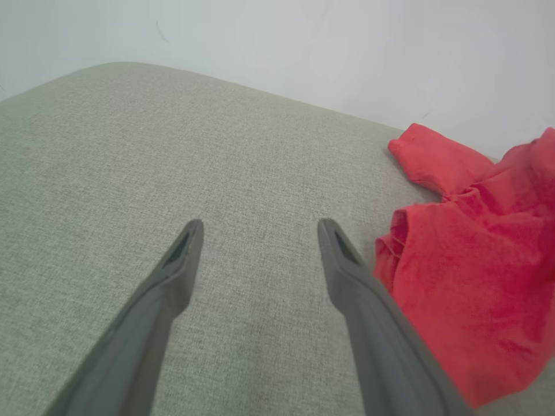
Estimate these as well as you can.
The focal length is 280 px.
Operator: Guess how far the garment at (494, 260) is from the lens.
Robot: 20.4 cm
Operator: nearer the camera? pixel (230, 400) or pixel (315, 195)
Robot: pixel (230, 400)
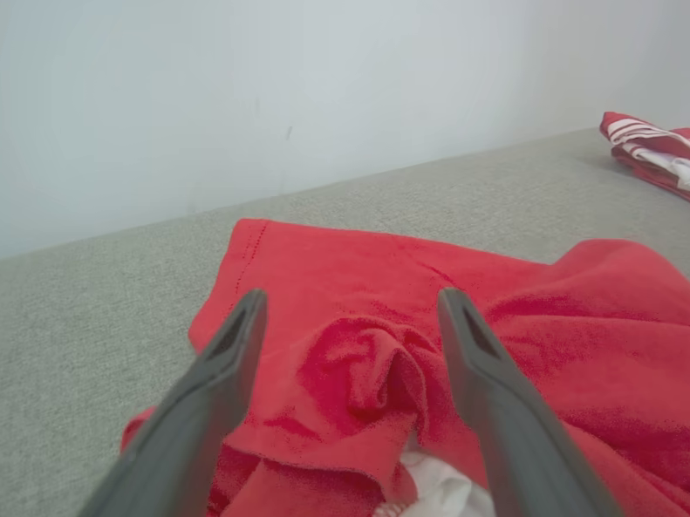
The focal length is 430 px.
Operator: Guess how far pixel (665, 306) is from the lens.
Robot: 15.2 cm
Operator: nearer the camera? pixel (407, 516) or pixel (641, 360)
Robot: pixel (407, 516)
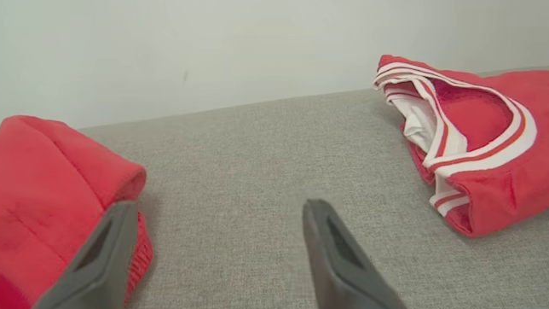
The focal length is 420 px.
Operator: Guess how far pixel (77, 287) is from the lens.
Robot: 7.7 cm
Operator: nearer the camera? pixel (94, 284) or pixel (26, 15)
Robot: pixel (94, 284)
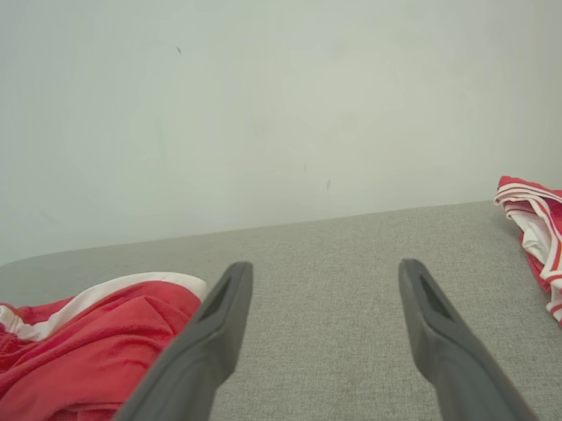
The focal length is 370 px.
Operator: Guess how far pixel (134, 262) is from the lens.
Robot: 47.1 cm
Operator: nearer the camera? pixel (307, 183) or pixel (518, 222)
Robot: pixel (518, 222)
